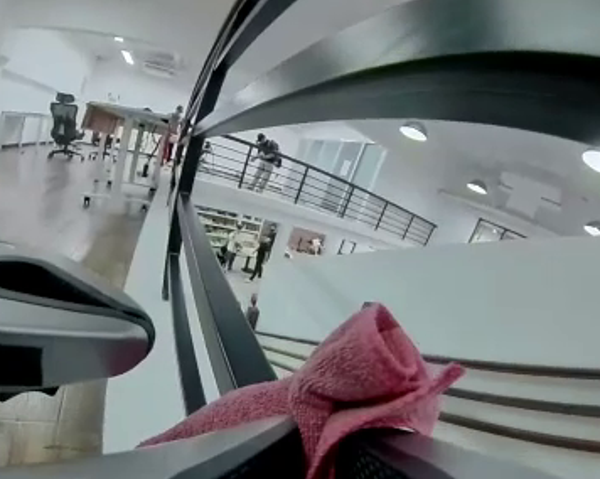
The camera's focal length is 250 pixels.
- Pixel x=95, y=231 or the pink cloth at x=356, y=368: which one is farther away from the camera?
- pixel x=95, y=231
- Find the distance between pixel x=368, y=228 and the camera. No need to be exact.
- 5881mm
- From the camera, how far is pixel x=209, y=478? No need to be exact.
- 55mm
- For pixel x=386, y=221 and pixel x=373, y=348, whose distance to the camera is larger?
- pixel x=386, y=221
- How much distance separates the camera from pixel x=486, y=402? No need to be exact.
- 888mm
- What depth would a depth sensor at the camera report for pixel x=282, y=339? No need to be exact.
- 2674mm
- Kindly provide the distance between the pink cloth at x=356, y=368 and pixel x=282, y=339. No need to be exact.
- 2811mm
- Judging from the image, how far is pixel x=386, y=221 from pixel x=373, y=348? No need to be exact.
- 6556mm
